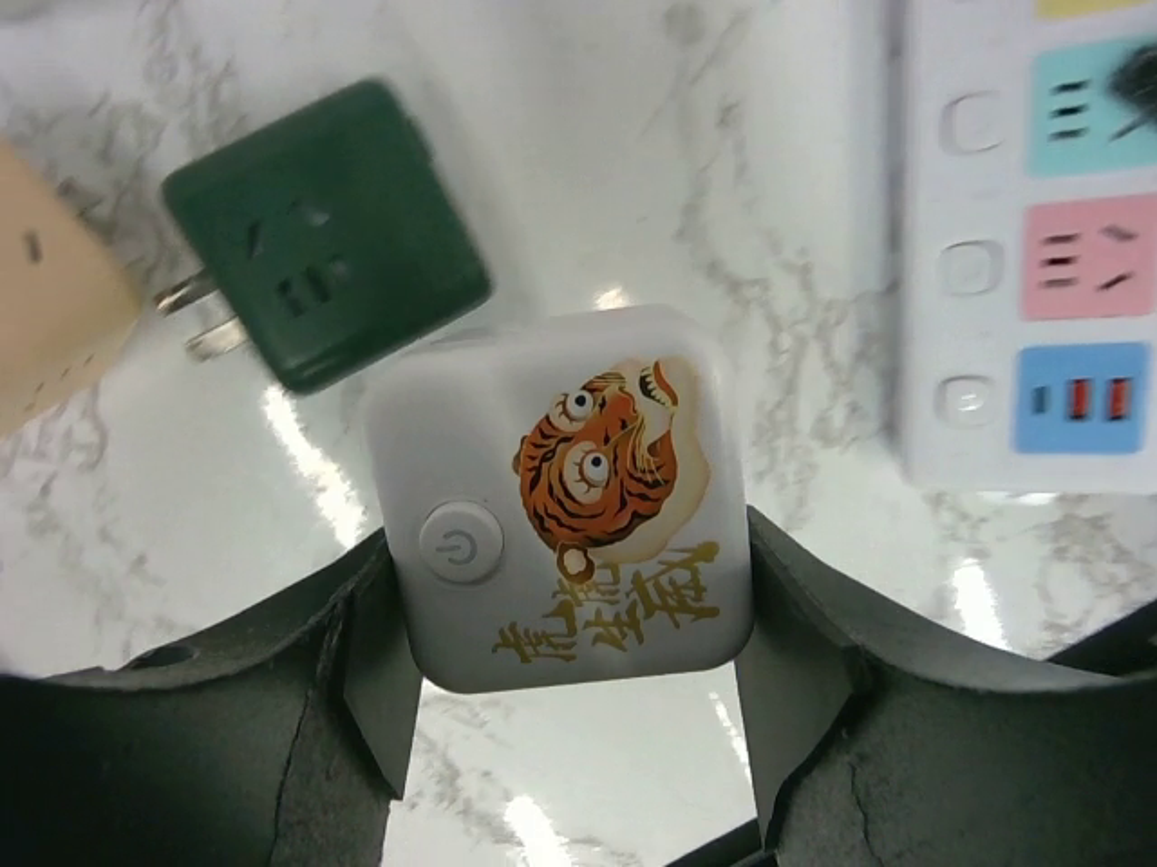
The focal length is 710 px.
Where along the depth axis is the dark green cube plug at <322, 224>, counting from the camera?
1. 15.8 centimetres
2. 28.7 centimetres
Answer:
1.
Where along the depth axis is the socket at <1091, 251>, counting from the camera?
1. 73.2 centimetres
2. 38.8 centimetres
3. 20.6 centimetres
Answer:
3.
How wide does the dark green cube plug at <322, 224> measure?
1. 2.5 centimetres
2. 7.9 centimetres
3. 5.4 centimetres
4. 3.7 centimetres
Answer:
3.
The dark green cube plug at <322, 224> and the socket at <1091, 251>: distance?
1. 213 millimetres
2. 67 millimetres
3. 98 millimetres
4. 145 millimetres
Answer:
1.
